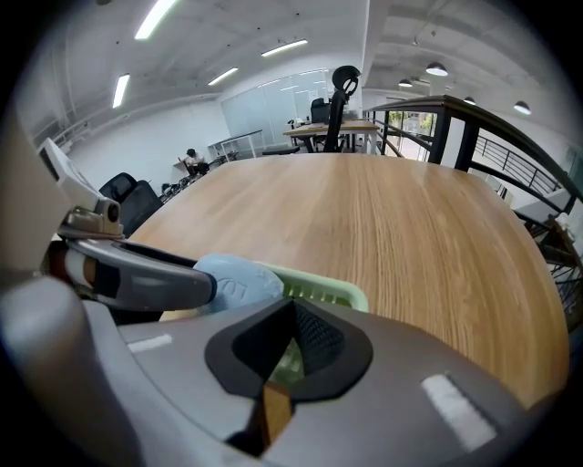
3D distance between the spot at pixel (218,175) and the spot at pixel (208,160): 210.5 inches
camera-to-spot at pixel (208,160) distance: 169.8 inches
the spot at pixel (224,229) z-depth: 9.2 inches
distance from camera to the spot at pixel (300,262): 6.4 inches
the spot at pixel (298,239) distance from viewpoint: 7.4 inches
